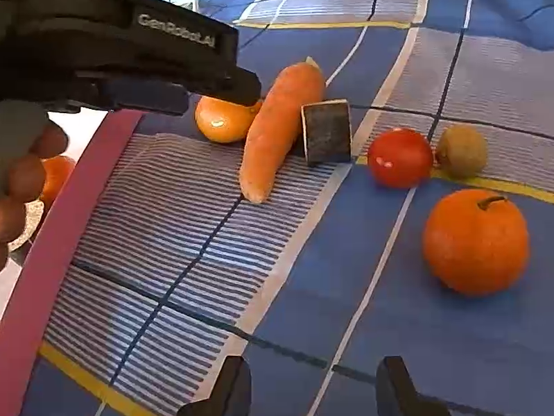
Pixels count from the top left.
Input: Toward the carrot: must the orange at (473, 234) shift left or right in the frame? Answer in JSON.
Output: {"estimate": "left"}
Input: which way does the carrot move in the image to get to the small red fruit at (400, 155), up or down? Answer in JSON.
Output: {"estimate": "down"}
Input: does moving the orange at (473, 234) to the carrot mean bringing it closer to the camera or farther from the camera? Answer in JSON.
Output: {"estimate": "farther"}
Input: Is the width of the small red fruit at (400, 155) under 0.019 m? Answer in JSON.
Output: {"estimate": false}
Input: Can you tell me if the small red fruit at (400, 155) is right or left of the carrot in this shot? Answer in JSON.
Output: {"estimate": "right"}
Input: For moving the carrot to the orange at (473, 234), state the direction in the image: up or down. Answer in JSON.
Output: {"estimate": "down"}
